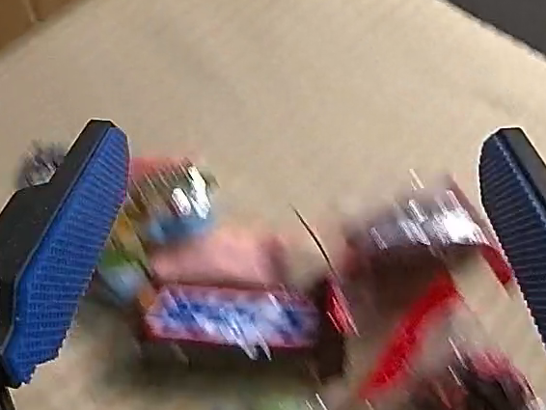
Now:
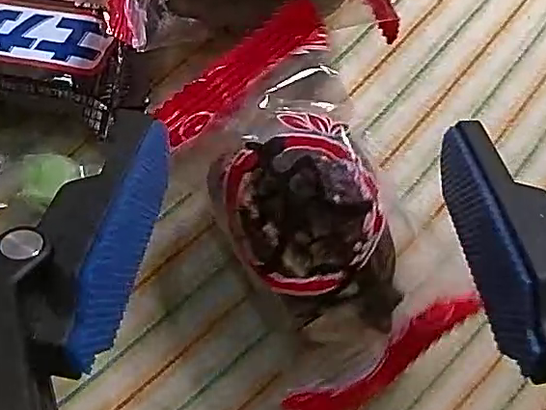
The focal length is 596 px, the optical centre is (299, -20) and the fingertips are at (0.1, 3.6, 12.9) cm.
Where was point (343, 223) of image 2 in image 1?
[488, 382]
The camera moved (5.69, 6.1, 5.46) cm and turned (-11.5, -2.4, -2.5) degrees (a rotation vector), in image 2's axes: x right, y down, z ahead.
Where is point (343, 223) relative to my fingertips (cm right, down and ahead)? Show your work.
Match in image 1: (488, 382)
Lens distortion: too large to triangulate
Depth: about 10.7 cm
Right of the camera: about 0.8 cm
Down from the camera: about 4.6 cm
Offset = (right, down, depth) - fingertips = (0.8, 4.6, 10.7) - (0.1, 3.6, 12.9) = (0.7, 1.0, -2.2) cm
If I closed now, would that point be between the fingertips? yes
